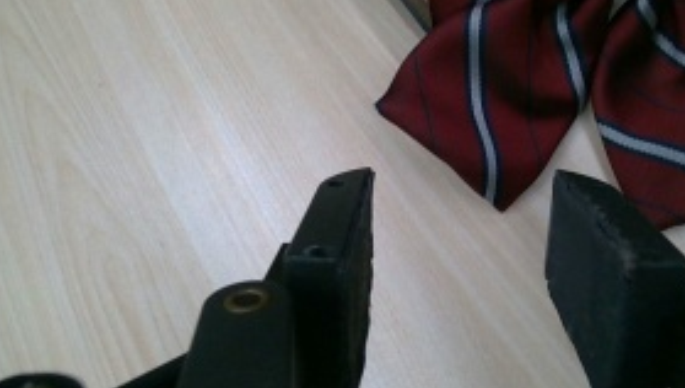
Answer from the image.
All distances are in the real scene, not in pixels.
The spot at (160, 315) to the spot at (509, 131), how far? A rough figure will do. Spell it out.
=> One hundred fifty-five millimetres.
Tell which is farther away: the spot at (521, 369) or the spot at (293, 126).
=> The spot at (293, 126).
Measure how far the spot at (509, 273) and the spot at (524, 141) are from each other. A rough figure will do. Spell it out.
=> Forty-eight millimetres.
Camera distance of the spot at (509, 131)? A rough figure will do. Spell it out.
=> One hundred eighty-one millimetres.
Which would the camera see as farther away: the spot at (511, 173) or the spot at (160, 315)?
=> The spot at (160, 315).
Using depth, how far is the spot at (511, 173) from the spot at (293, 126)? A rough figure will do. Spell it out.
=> Ninety-two millimetres.
